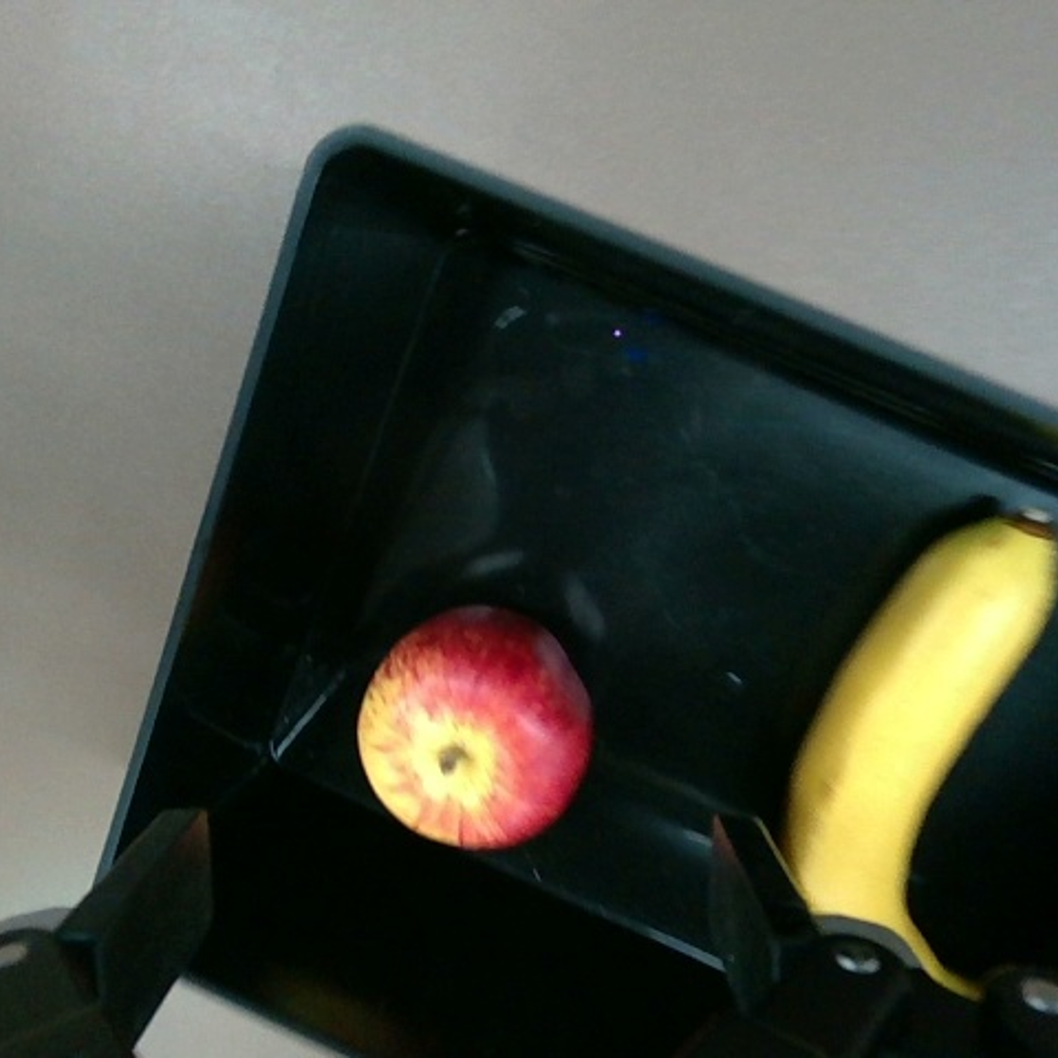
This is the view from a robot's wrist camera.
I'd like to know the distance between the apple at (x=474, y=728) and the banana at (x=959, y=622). 0.145 m
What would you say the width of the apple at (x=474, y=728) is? 0.072 m
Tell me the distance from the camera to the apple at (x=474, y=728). 0.253 m
